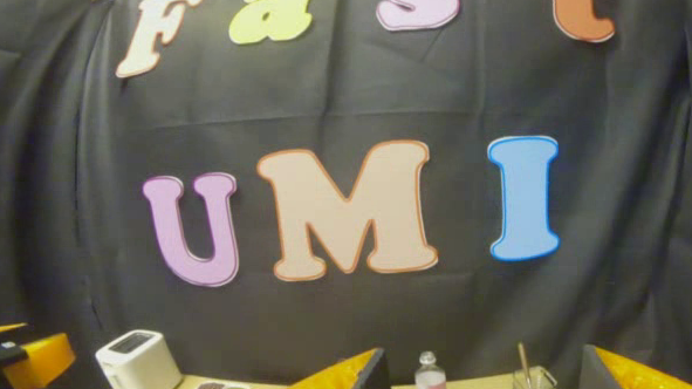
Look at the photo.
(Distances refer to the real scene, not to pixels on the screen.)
As the crow flies, pixel x=338, y=173 to pixel x=632, y=338 is 92.8 cm.
The depth of pixel x=499, y=225 is 80.0 cm.
From the lens, pixel x=226, y=15 is about 90.8 cm away.
The estimated depth of pixel x=632, y=338 from the camera is 73.6 cm.
